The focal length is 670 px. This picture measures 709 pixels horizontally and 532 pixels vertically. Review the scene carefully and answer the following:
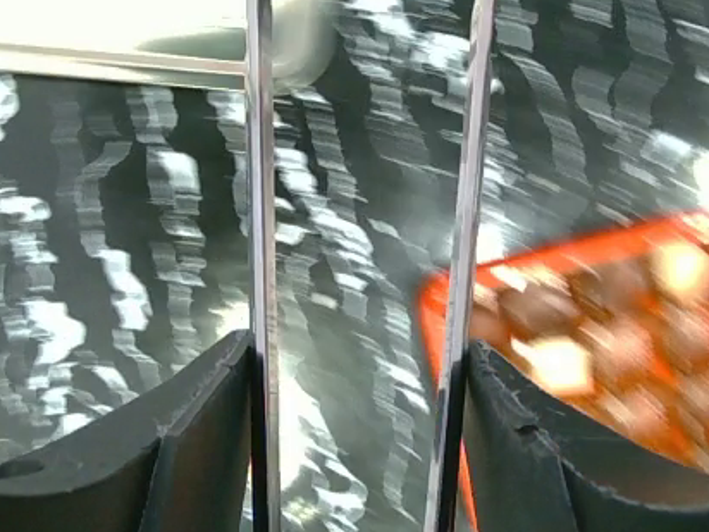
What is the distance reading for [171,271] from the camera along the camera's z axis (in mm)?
426

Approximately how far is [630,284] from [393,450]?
179 millimetres

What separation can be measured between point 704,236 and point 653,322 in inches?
2.31

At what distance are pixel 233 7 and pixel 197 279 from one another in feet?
0.56

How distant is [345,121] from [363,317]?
123 mm

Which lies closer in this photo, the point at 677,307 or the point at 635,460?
the point at 635,460

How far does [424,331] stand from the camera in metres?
0.42

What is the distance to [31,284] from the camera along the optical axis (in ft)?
1.41

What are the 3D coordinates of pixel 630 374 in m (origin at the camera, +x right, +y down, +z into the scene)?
(0.168, 0.066, 0.403)

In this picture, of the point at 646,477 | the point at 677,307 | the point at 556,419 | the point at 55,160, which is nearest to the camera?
the point at 646,477

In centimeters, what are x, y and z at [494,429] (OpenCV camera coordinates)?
(2.3, 2.7, 11.1)

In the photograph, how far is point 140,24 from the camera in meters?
0.42

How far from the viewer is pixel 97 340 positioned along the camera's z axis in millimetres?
431

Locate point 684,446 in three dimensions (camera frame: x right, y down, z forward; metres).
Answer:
(0.202, 0.111, 0.403)

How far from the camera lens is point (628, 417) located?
406 mm

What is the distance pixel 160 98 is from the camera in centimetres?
42.0

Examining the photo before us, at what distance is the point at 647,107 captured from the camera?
411mm

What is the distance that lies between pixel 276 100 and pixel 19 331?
0.22m

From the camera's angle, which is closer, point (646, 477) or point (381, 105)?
point (646, 477)

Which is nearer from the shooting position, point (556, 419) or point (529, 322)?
point (556, 419)

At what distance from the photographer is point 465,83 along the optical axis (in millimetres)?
414

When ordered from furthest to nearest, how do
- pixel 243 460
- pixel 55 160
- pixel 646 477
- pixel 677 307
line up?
pixel 55 160 → pixel 677 307 → pixel 243 460 → pixel 646 477

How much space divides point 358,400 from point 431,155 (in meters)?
0.16
